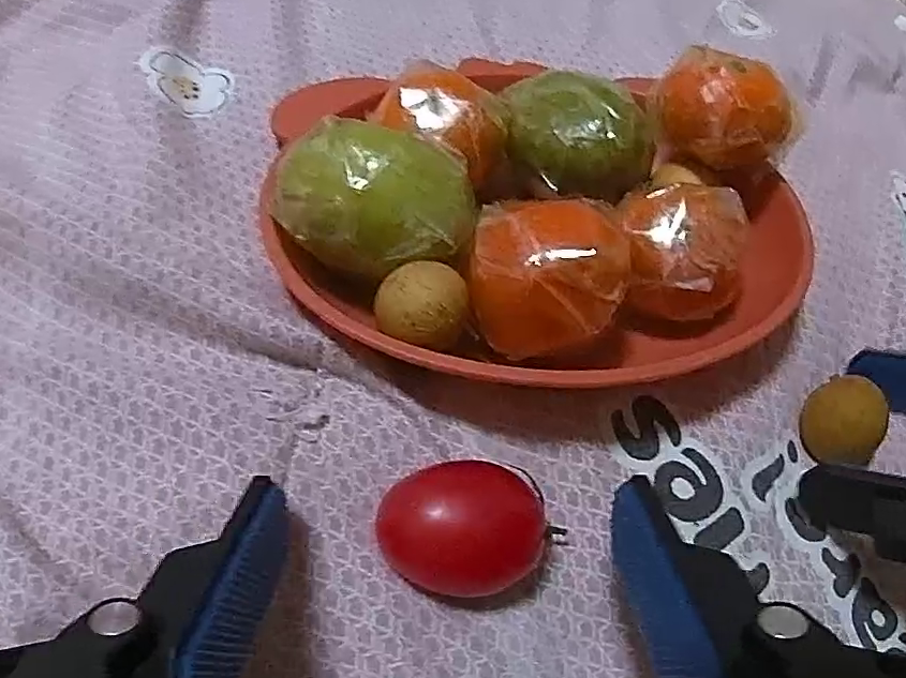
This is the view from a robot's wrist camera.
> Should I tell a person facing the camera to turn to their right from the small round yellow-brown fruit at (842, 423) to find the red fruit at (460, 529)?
Yes
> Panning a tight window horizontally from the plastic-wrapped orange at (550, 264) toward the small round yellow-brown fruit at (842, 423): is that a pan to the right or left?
Right
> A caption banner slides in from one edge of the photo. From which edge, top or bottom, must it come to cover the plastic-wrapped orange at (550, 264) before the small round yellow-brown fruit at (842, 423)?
Top
